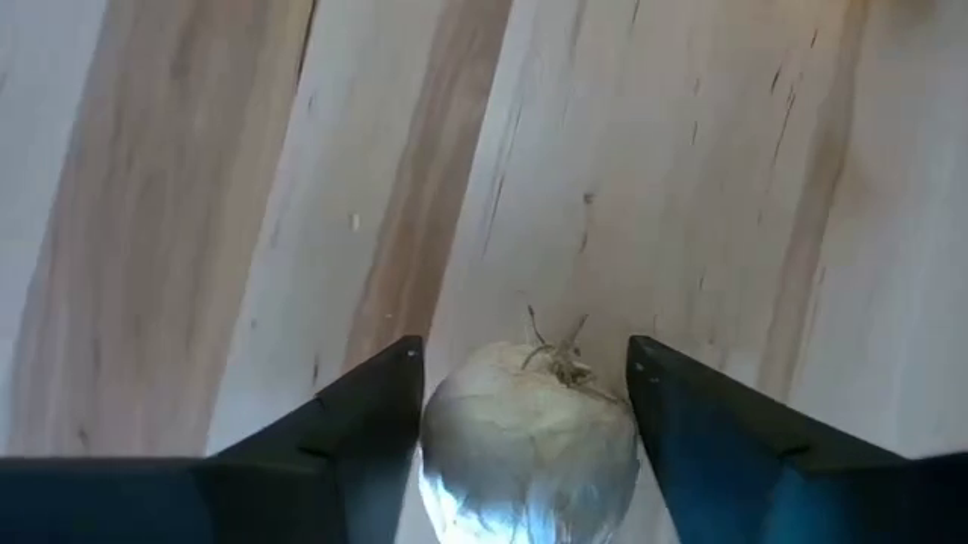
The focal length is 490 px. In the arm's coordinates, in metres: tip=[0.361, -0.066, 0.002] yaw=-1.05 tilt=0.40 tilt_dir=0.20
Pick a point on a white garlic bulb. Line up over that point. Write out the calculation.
White garlic bulb: at (528, 438)
Going straight down, the gripper lands at: (532, 361)
Gap right in the picture ≈ -0.006 m
Gap up in the picture ≈ -0.010 m
Picture right, in the arm's axes = (cos(yaw), sin(yaw)) = (cos(-1.05), sin(-1.05)) = (0.498, -0.867)
Picture up, in the arm's axes = (-sin(yaw), cos(yaw)) = (0.867, 0.498)
Move = gap right · picture right + gap up · picture up = -0.006 · (0.498, -0.867) + (-0.010) · (0.867, 0.498) = (-0.012, 0.000) m
Goal = tip + move = (0.361, -0.066) + (-0.012, 0.000) = (0.349, -0.066) m
Distance to move = √((-0.012)² + 0.000²) = 0.012 m
Already lined up (within 0.02 m)? 0.012 < 0.02, so yes
